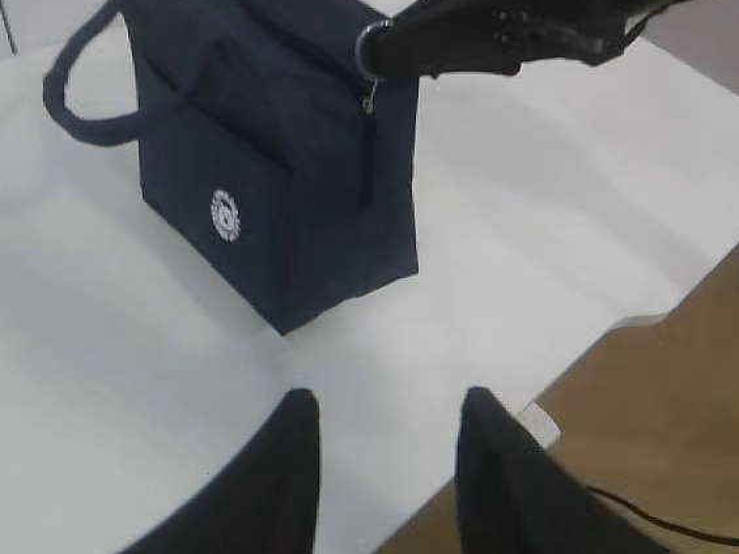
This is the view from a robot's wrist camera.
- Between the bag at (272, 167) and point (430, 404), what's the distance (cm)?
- 21.7 cm.
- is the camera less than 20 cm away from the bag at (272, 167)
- Nope.
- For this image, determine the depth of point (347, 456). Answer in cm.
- 44.3 cm.
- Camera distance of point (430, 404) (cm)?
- 48.0 cm.
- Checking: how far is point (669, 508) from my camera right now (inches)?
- 50.3 in.
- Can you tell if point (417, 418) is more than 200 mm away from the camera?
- Yep.
